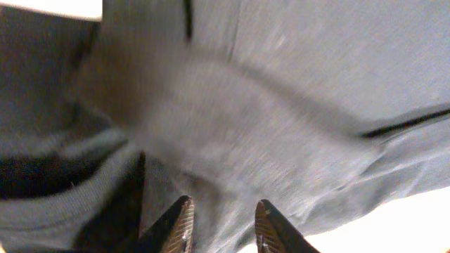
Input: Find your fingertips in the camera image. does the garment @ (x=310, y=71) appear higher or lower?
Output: higher
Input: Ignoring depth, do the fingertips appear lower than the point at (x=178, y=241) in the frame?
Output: no
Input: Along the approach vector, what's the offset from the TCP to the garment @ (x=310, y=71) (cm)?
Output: 6.6 centimeters
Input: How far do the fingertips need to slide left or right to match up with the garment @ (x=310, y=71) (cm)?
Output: right 5.1 centimeters
